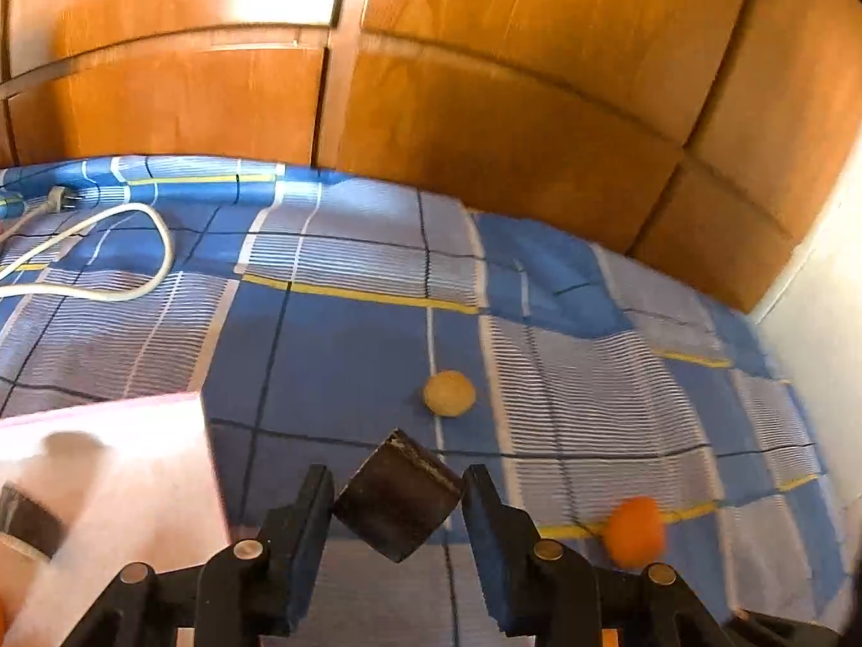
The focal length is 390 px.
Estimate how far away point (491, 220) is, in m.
0.349
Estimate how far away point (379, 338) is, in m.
0.242
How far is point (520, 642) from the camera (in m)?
0.141
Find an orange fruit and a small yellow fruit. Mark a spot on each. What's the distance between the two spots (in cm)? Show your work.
Orange fruit: at (634, 530), depth: about 16.3 cm
Small yellow fruit: at (450, 394), depth: about 20.7 cm
Difference in the image plane: about 11.7 cm
Depth difference = 20.7 - 16.3 = 4.4 cm
Total distance = sqrt(difference in the image plane^2 + depth difference^2) = sqrt(11.7^2 + 4.4^2) = 12.5 cm
